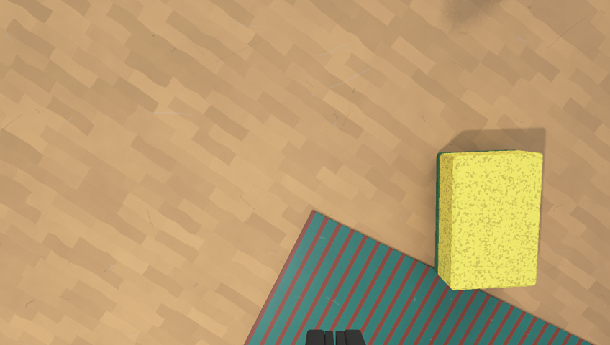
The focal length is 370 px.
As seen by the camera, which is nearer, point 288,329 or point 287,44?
point 287,44

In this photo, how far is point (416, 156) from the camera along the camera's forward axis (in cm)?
29.9

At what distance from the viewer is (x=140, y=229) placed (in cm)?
29.8

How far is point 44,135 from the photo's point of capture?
285mm

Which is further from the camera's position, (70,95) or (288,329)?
(288,329)

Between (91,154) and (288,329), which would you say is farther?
(288,329)

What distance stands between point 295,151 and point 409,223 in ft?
0.367

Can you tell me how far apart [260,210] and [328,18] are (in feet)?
0.518

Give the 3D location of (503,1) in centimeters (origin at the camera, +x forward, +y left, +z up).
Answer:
(28.6, -15.3, 13.1)

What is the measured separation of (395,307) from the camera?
31.4 cm

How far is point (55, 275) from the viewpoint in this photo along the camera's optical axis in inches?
11.84

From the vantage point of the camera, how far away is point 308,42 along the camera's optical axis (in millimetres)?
284

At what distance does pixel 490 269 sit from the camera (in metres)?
0.277

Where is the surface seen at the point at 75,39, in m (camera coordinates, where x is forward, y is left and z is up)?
(0.277, 0.171, 0.099)

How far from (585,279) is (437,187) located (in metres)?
0.159

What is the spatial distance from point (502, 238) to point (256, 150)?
196 millimetres

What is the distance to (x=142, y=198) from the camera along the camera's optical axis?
295mm
